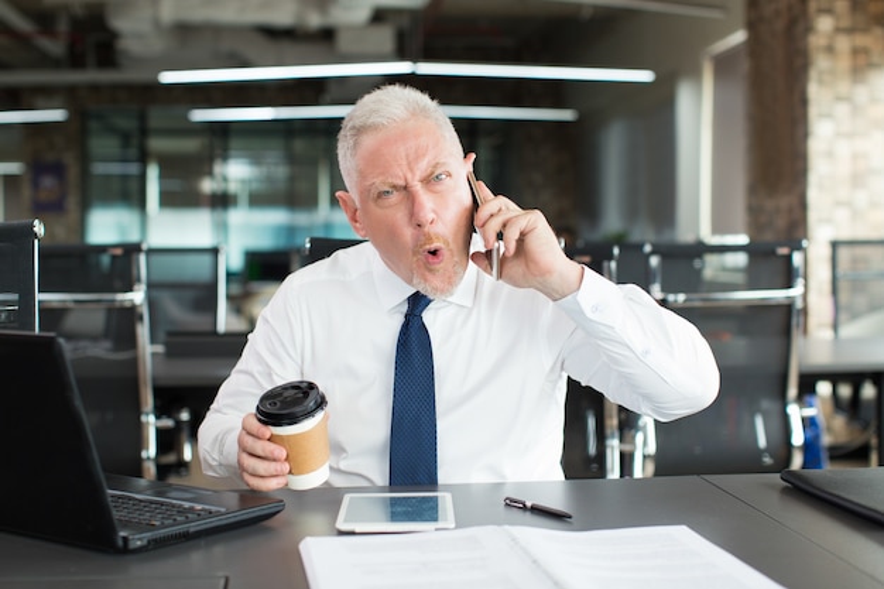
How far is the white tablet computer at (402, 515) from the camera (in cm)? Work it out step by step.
Edge pixels: (338, 513), (454, 511)
True size across the line of sight ≈ 14.4 cm
Size in the image = sqrt((454 - 338)^2 + (513 - 511)^2) = 116 px
Focal length ≈ 900 px
Distance = focal length * true size / size in the image = 900 * 14.4 / 116 = 111.7 cm
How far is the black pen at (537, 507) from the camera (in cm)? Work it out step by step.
Edge pixels: (503, 500), (572, 517)
True size across the line of sight ≈ 9.2 cm
Size in the image = sqrt((572 - 503)^2 + (517 - 500)^2) = 71 px
Distance = focal length * true size / size in the image = 900 * 9.2 / 71 = 116.6 cm
